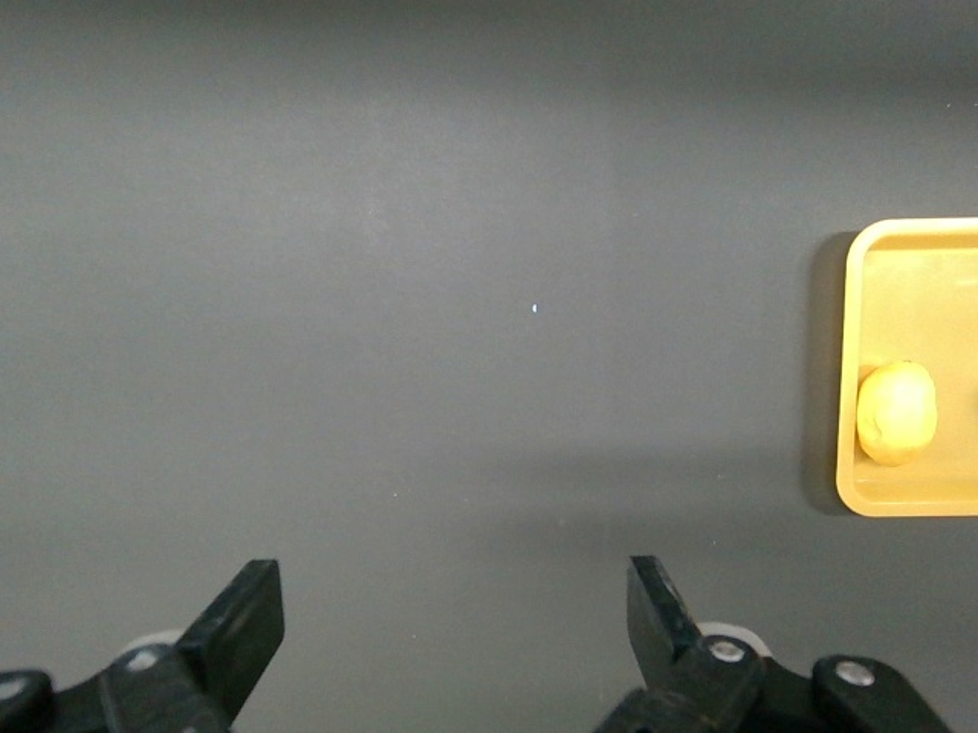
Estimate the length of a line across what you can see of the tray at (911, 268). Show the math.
True size ≈ 26.4 cm
Edge pixels: (906, 220), (906, 515)
Apparent size = 515 - 220 = 295 px
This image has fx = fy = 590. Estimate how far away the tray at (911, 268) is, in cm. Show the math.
Depth = focal length · true size / apparent size = 590 · 26.4 / 295 = 52.8 cm
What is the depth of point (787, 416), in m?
0.554
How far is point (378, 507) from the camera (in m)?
0.571
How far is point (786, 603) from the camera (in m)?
0.577
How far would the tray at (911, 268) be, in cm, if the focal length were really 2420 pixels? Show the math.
Depth = focal length · true size / apparent size = 2420 · 26.4 / 295 = 216.6 cm
